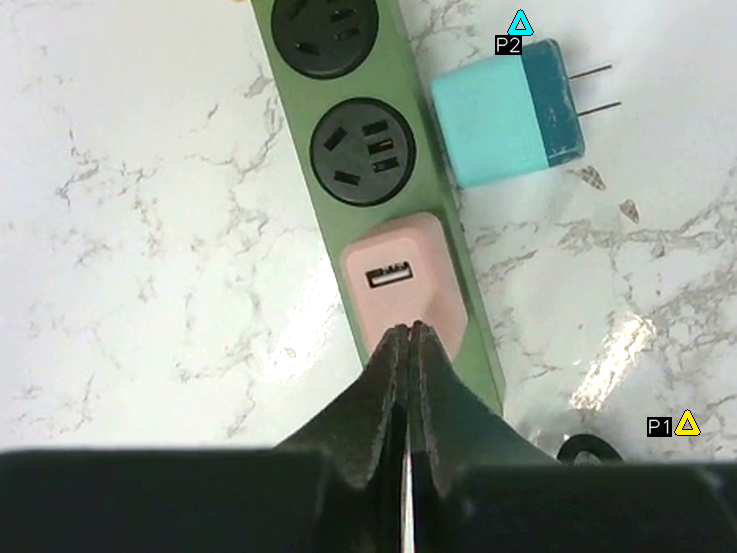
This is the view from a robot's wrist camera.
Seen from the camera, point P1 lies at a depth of 9.2in.
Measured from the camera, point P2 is 8.7in away.
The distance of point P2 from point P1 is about 6.5in.
